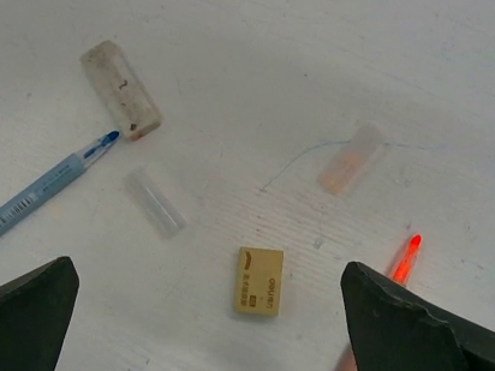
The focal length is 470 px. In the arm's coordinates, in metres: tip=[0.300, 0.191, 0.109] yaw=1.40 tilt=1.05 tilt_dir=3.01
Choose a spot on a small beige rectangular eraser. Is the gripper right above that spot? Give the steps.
Small beige rectangular eraser: at (260, 267)
Going straight down, the gripper lands at: (228, 283)
Offset right in the image ≈ 0.017 m
Offset up in the image ≈ 0.008 m
Image right, in the arm's axes = (cos(yaw), sin(yaw)) = (cos(1.40), sin(1.40)) = (0.170, 0.985)
Image up, in the arm's axes = (-sin(yaw), cos(yaw)) = (-0.985, 0.170)
Move = offset right * image right + offset up * image up = 0.017 * (0.170, 0.985) + 0.008 * (-0.985, 0.170) = (-0.005, 0.018) m
New position = tip + move = (0.300, 0.191) + (-0.005, 0.018) = (0.295, 0.209) m
Distance to move = sqrt((-0.005)^2 + 0.018^2) = 0.019 m
Lined up (within 0.02 m)? 0.019 < 0.02, so yes
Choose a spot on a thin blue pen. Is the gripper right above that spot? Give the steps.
Thin blue pen: at (73, 166)
Going straight down, the gripper lands at: (228, 283)
Offset right in the image ≈ -0.081 m
Offset up in the image ≈ 0.061 m
Image right, in the arm's axes = (cos(yaw), sin(yaw)) = (cos(1.40), sin(1.40)) = (0.170, 0.985)
Image up, in the arm's axes = (-sin(yaw), cos(yaw)) = (-0.985, 0.170)
Move = offset right * image right + offset up * image up = -0.081 * (0.170, 0.985) + 0.061 * (-0.985, 0.170) = (-0.074, -0.069) m
New position = tip + move = (0.300, 0.191) + (-0.074, -0.069) = (0.226, 0.122) m
Distance to move = sqrt((-0.074)^2 + (-0.069)^2) = 0.101 m
Lined up (within 0.02 m)? 0.101 >= 0.02, so no
